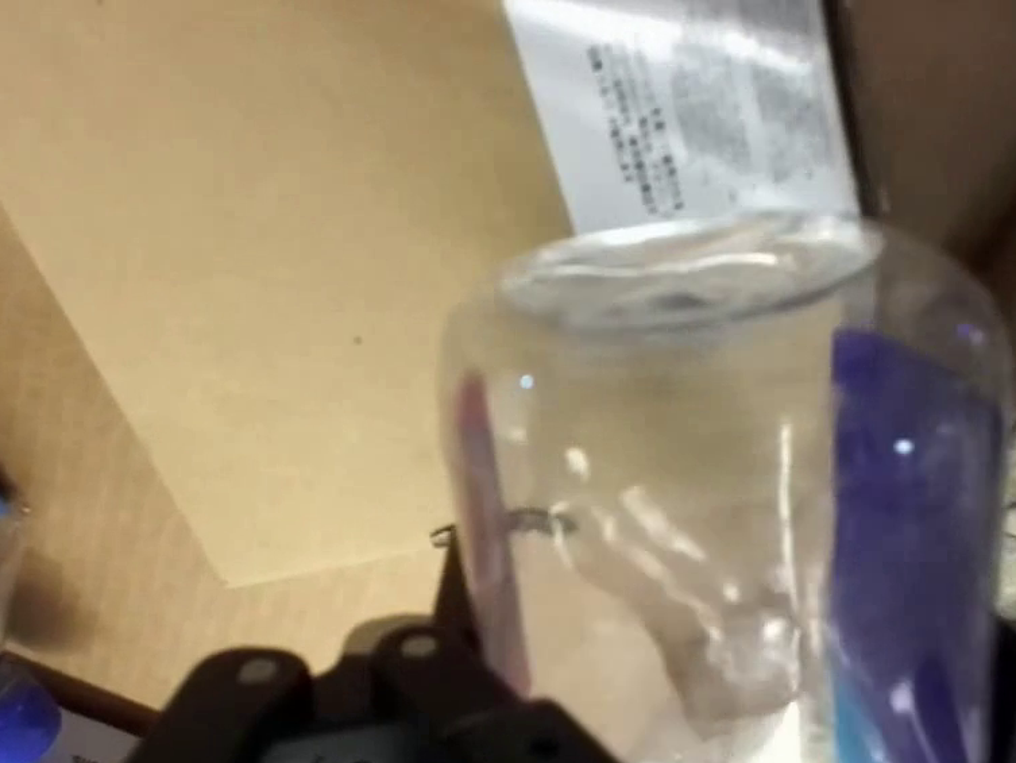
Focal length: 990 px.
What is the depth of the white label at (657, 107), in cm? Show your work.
Physical span ≈ 5.2 cm
Edges: (539, 116), (839, 95)
Span in pixels = √((839 - 539)² + (116 - 95)²) = 301 px
Depth = focal length · physical span / span in pixels = 990 · 5.2 / 301 = 17.1 cm
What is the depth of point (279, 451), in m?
0.223
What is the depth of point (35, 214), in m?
0.201
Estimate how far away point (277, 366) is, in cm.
21.2
